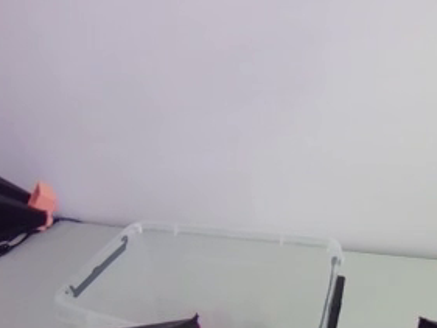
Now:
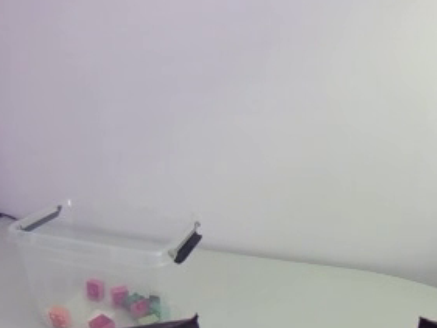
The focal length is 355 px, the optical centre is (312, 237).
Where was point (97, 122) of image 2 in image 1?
[161, 102]
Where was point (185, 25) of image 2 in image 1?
out of view
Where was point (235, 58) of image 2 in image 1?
[340, 5]
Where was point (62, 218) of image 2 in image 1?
[132, 252]
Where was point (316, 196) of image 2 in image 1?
out of view
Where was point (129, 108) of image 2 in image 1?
[202, 80]
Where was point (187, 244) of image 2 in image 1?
[333, 308]
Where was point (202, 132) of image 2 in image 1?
[307, 105]
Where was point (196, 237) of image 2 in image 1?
[339, 284]
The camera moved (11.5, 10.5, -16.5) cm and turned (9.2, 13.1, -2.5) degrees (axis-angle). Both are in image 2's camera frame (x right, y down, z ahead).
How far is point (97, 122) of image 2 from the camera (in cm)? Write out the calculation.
In image 1: (161, 102)
Lens distortion: too large to triangulate
Estimated depth ≈ 75.3 cm
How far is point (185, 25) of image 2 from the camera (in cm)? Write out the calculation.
In image 1: out of view, so can't triangulate
Estimated depth ≈ 68.3 cm
